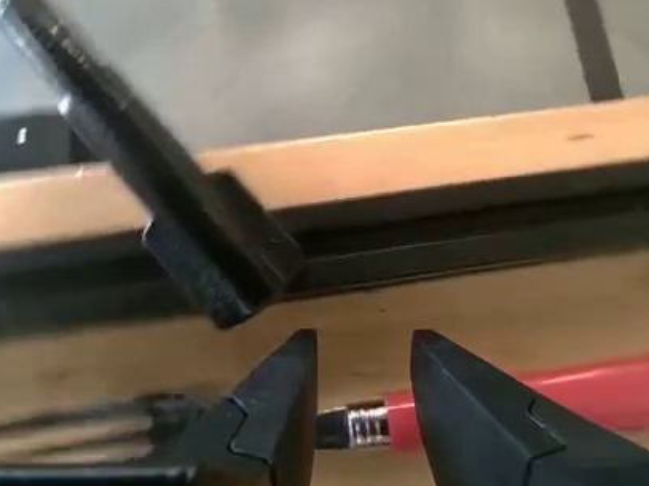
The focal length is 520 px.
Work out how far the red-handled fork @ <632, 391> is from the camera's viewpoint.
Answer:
4.8 inches.
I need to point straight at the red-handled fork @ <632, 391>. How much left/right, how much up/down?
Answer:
Right by 2.5 inches; down by 0.6 inches.
